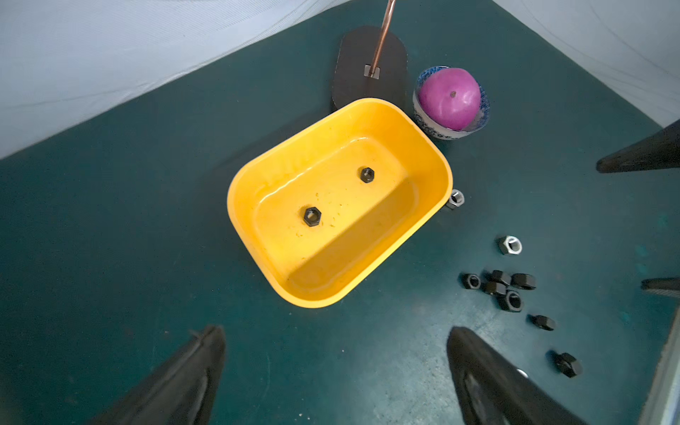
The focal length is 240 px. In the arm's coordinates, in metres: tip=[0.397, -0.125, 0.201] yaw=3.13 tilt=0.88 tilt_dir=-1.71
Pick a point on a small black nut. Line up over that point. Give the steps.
Small black nut: pixel (511, 303)
Going straight down, the gripper lands at: (312, 323)
Gap right in the picture ≈ 0.252 m
Gap up in the picture ≈ 0.019 m
Picture right, in the arm's axes = (cos(yaw), sin(yaw)) = (cos(3.13), sin(3.13)) = (-1.000, 0.012)
Picture up, in the arm's axes = (-sin(yaw), cos(yaw)) = (-0.012, -1.000)
Move = gap right * picture right + gap up * picture up = 0.252 * (-1.000, 0.012) + 0.019 * (-0.012, -1.000) = (-0.252, -0.016) m
Target = tip + move = (0.397, -0.125) + (-0.252, -0.016) = (0.145, -0.141) m
Distance to move = sqrt((-0.252)^2 + (-0.016)^2) = 0.253 m
Lined up to begin with (within 0.02 m)? 0.253 >= 0.02, so no
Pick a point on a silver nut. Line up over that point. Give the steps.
Silver nut: pixel (508, 242)
Going straight down, the gripper lands at: (312, 323)
Gap right in the picture ≈ 0.269 m
Gap up in the picture ≈ 0.093 m
Picture right, in the arm's axes = (cos(yaw), sin(yaw)) = (cos(3.13), sin(3.13)) = (-1.000, 0.012)
Picture up, in the arm's axes = (-sin(yaw), cos(yaw)) = (-0.012, -1.000)
Move = gap right * picture right + gap up * picture up = 0.269 * (-1.000, 0.012) + 0.093 * (-0.012, -1.000) = (-0.270, -0.090) m
Target = tip + move = (0.397, -0.125) + (-0.270, -0.090) = (0.127, -0.215) m
Distance to move = sqrt((-0.270)^2 + (-0.090)^2) = 0.285 m
Lined up to begin with (within 0.02 m)? 0.285 >= 0.02, so no
